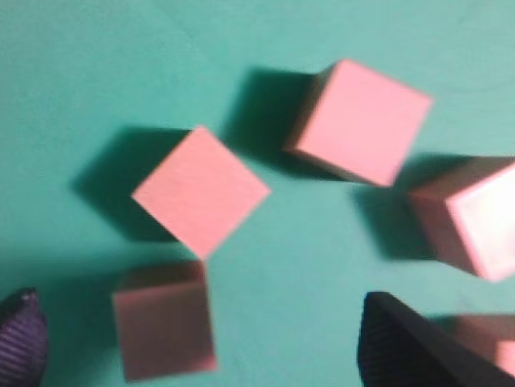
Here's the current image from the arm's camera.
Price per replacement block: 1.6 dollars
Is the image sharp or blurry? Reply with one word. Blurry
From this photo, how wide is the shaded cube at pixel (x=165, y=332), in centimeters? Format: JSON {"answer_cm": 2.9}
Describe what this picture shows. Several pinkish cubes sit scattered on a green-teal surface, with dark gripper fingertips poking in at the bottom edge.
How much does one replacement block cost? One replacement block costs 1.6 dollars.
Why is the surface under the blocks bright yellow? The surface isn't yellow; it is a green-teal colour.
